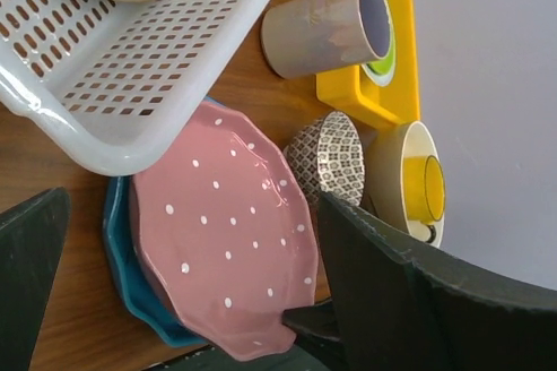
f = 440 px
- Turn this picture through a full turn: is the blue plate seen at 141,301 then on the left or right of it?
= left
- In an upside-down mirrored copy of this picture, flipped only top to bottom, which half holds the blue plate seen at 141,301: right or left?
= left
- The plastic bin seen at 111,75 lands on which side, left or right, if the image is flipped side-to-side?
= right
